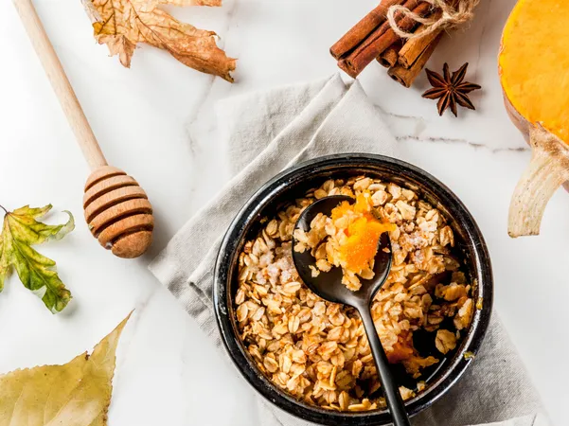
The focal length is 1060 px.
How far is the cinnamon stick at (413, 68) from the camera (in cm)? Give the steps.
Opposite edges: (441, 31), (406, 87)
True span: about 3.5 cm
Span in pixels = sqrt((441 - 406)^2 + (87 - 31)^2) = 66 px
Depth = focal length * true span / span in pixels = 1060 * 3.5 / 66 = 56.2 cm
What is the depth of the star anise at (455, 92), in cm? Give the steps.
Opposite edges: (426, 89), (480, 89)
True span: about 2.8 cm
Span in pixels = 480 - 426 = 54 px
Depth = focal length * true span / span in pixels = 1060 * 2.8 / 54 = 55.0 cm
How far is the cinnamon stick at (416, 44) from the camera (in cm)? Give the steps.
Opposite edges: (439, 30), (407, 68)
True span: about 2.5 cm
Span in pixels = sqrt((439 - 407)^2 + (68 - 30)^2) = 50 px
Depth = focal length * true span / span in pixels = 1060 * 2.5 / 50 = 53.0 cm
